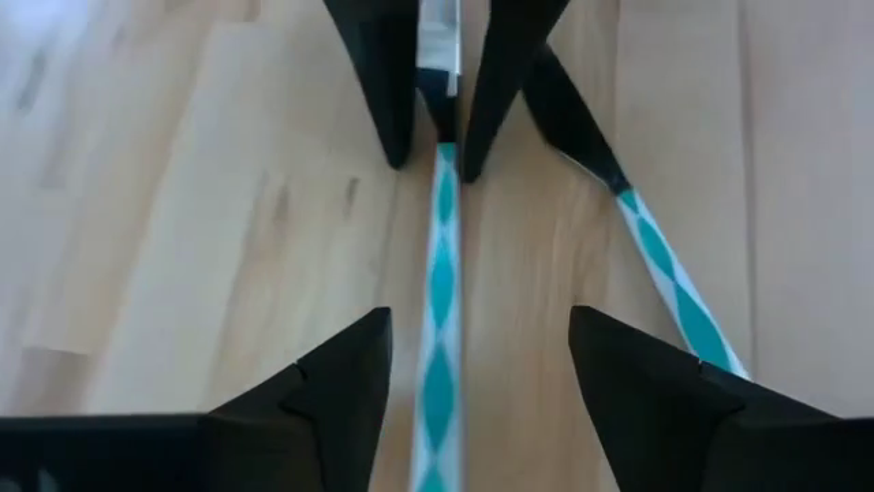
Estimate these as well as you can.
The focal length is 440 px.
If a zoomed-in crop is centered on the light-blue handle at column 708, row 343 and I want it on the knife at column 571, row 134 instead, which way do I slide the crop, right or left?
Left.
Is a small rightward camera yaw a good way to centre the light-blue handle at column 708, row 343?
Yes.
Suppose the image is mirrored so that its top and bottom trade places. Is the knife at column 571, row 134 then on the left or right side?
Right.
